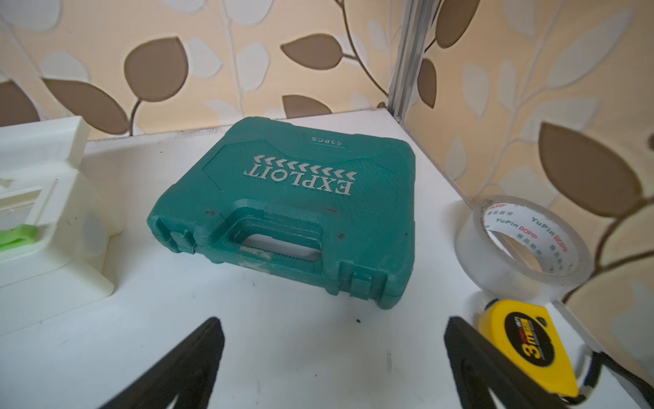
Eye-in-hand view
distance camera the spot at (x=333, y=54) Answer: The camera is 0.442 metres from the spot at (x=333, y=54).
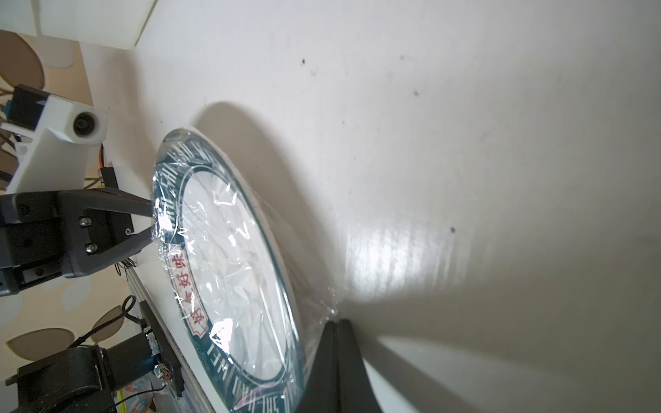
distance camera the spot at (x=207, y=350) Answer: The camera is 0.185 metres from the spot at (x=207, y=350).
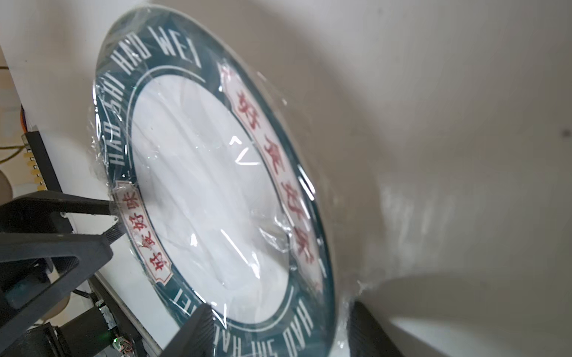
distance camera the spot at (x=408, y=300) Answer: The camera is 0.080 metres from the spot at (x=408, y=300).
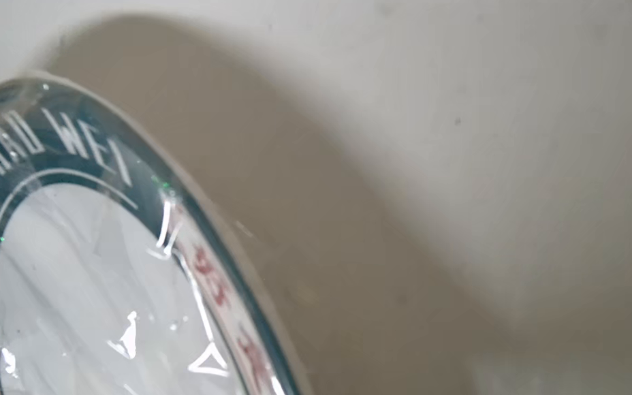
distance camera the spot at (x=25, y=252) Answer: The camera is 0.122 metres from the spot at (x=25, y=252).
